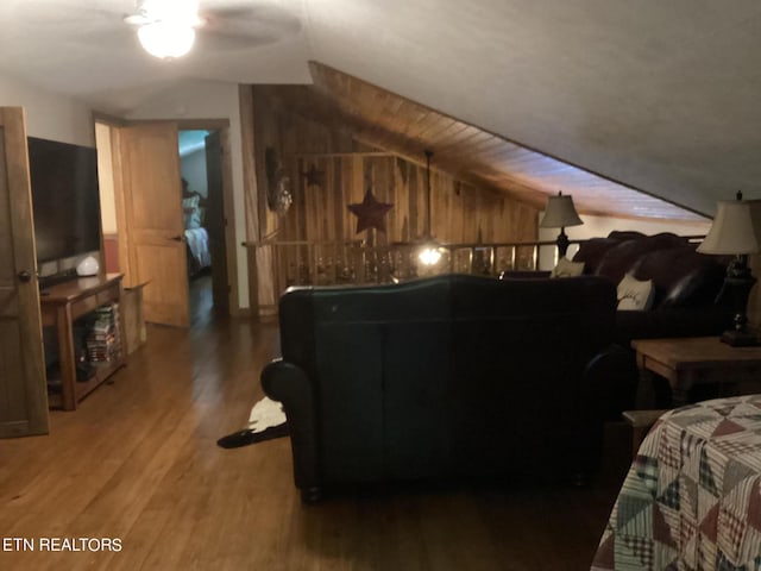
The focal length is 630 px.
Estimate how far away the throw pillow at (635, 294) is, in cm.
352.5
